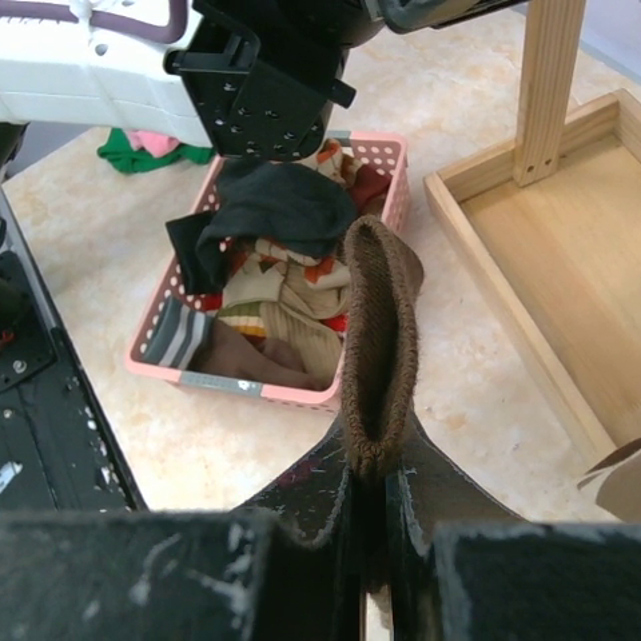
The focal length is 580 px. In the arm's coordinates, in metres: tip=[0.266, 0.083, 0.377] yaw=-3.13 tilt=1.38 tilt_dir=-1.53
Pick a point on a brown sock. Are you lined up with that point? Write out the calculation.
Brown sock: pixel (381, 341)
Going straight down, the gripper lands at: (380, 404)
Offset right in the picture ~ 0.007 m
Offset up in the picture ~ -0.001 m
Picture right, in the arm's axes = (cos(yaw), sin(yaw)) = (cos(-3.13), sin(-3.13)) = (-1.000, -0.012)
Picture up, in the arm's axes = (-sin(yaw), cos(yaw)) = (0.012, -1.000)
Move = offset right * picture right + offset up * picture up = 0.007 * (-1.000, -0.012) + (-0.001) * (0.012, -1.000) = (-0.007, 0.001) m
New position = tip + move = (0.266, 0.083) + (-0.007, 0.001) = (0.259, 0.084) m
Distance to move = sqrt((-0.007)**2 + 0.001**2) = 0.007 m
Lined up (within 0.02 m)? 0.007 < 0.02, so yes
